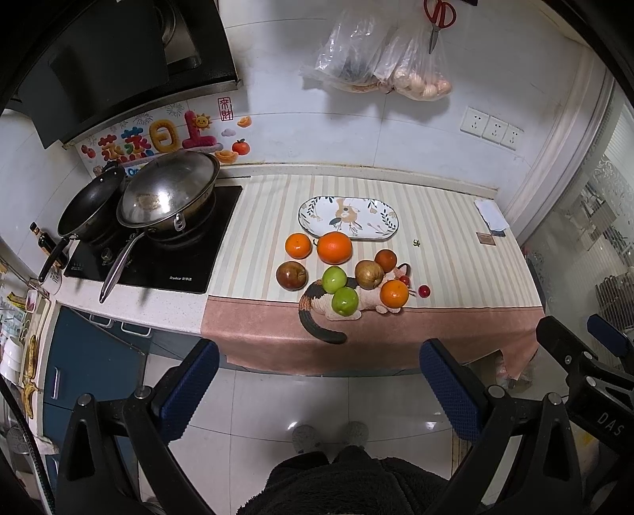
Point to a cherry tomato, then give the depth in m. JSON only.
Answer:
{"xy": [424, 291], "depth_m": 0.544}

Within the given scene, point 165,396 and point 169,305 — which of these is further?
point 169,305

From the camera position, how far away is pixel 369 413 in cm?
106.0

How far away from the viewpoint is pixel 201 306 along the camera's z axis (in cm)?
52.5

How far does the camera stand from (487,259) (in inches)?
24.63

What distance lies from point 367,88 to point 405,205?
0.388 metres

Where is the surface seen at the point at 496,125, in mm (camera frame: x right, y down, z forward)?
(591, -477, 540)

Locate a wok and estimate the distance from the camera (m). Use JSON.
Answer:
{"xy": [169, 196], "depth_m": 0.481}

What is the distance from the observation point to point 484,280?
584mm

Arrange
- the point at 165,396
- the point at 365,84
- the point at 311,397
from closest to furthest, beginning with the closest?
the point at 165,396
the point at 365,84
the point at 311,397

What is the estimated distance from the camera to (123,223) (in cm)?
45.8

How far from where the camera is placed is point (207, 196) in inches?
22.00

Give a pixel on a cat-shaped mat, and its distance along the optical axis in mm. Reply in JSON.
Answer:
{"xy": [323, 333], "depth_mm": 502}

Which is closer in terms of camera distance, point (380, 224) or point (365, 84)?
point (365, 84)

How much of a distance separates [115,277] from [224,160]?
551 millimetres

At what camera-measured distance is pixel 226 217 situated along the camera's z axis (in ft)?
2.218

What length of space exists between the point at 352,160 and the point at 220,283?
1.862 ft

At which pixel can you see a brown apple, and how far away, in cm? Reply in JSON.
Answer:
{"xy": [291, 275], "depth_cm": 51.8}

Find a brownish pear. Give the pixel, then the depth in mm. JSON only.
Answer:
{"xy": [369, 274], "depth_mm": 524}

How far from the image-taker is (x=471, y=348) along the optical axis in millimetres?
554

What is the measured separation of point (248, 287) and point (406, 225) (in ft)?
1.567

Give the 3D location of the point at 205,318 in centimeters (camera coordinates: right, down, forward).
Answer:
(-26.0, 11.5, 50.8)

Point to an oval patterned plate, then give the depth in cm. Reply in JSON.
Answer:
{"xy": [380, 228], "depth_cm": 66.2}
